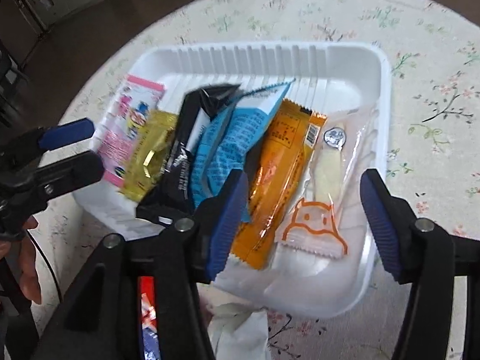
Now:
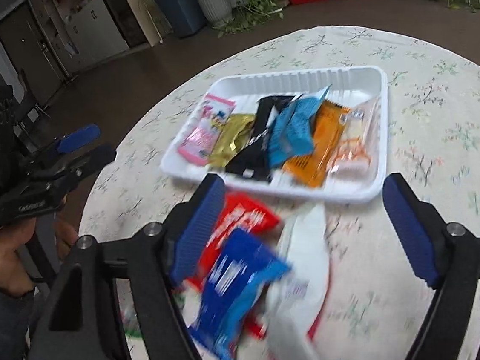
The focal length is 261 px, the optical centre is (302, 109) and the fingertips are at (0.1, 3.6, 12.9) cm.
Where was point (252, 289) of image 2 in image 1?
out of view
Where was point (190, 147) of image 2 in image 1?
[104, 159]
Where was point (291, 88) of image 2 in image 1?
[239, 69]
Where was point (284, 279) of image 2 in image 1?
out of view
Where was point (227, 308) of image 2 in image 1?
out of view
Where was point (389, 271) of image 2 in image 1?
out of view
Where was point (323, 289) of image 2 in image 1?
out of view
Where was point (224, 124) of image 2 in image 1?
[145, 124]
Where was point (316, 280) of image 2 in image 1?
out of view
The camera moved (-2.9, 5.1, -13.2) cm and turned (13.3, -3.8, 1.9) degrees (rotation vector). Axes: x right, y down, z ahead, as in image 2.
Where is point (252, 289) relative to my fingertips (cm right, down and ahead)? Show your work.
Same point in image 1: out of view, so can't triangulate
Depth by eye ~ 15.0 cm
Right of the camera ~ -3.5 cm
Down from the camera ~ 12.7 cm
From the fingertips = (right, down, depth) - fingertips = (-3.5, 12.7, 15.0) - (0.1, 3.6, 12.9) = (-3.6, 9.1, 2.1) cm
Would closing now pinch that exact spot? no
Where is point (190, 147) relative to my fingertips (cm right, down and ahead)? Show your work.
Same point in image 1: (104, 159)
Lens distortion: too large to triangulate
Depth by eye ~ 32.9 cm
Right of the camera ~ -15.2 cm
Down from the camera ~ 5.2 cm
From the fingertips = (right, down, depth) - fingertips = (-15.2, 5.2, 32.9) - (0.1, 3.6, 12.9) = (-15.3, 1.6, 20.0) cm
Would closing now pinch that exact spot? no
